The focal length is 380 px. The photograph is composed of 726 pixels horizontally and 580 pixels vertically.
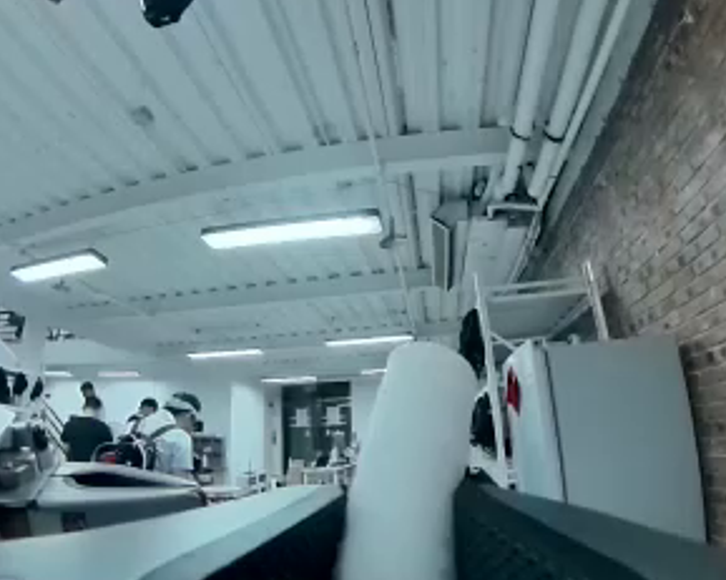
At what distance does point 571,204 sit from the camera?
1.99 m

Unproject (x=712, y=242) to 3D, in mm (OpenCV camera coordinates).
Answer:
(1059, -157, 883)

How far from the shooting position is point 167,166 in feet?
7.65

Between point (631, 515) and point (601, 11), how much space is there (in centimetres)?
163.8

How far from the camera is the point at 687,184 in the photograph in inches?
38.21

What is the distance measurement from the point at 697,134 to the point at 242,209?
276.8 centimetres

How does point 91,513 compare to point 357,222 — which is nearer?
point 91,513

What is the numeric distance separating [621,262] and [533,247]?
1.21m

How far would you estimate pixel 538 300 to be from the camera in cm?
176.1

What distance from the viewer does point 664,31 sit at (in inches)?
35.66

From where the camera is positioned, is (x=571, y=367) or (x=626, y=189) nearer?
(x=571, y=367)

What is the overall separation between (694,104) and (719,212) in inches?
13.92

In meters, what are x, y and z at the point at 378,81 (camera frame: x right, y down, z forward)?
(0.061, -1.042, 1.768)

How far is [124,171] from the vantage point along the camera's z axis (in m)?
2.34

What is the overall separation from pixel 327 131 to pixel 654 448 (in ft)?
7.03

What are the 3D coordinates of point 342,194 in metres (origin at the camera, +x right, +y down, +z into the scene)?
(-0.149, -0.685, 2.692)

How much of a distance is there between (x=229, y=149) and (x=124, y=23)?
93.7 cm

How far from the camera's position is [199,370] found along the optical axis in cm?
466.6

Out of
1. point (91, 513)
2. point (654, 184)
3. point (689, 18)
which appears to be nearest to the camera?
point (91, 513)

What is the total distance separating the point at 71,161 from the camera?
2.18 meters

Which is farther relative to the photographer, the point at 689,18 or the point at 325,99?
the point at 325,99

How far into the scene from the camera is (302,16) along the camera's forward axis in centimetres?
144.2

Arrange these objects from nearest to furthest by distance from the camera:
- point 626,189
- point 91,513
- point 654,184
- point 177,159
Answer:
point 91,513, point 654,184, point 626,189, point 177,159
